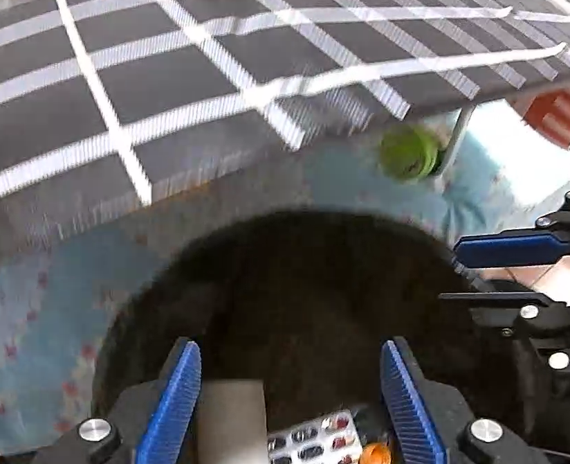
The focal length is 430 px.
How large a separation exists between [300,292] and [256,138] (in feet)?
0.62

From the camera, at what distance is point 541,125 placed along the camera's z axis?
1.417 ft

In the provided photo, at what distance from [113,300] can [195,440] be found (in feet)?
0.49

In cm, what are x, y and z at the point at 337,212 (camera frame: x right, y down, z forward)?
(3.2, -1.2, 25.5)

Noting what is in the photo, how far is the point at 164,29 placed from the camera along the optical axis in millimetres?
163

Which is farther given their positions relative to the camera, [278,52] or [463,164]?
[463,164]

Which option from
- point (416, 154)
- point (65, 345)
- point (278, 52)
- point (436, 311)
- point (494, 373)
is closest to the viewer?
point (278, 52)

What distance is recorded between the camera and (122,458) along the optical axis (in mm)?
69

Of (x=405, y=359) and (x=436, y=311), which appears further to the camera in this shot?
(x=436, y=311)

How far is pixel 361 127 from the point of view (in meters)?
0.14

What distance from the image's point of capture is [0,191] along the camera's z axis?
0.10 metres

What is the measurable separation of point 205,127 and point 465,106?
0.375ft

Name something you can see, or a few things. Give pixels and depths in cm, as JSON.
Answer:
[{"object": "white card", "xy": [233, 444], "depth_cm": 29.9}, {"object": "pill strip", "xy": [315, 453], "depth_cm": 31.7}, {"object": "checked tablecloth", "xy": [115, 46], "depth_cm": 15.1}, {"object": "pale blue patterned mat", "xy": [3, 323], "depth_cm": 32.7}, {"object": "orange cap", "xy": [377, 462], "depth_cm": 31.9}, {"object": "green lid", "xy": [409, 152], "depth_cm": 49.8}]

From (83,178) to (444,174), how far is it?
1.670 feet

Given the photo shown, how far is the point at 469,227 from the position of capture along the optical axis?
0.51 m

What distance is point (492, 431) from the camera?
7.1 cm

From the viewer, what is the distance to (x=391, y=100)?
153 millimetres

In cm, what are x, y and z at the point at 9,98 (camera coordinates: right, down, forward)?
(-10.1, -4.9, 12.6)
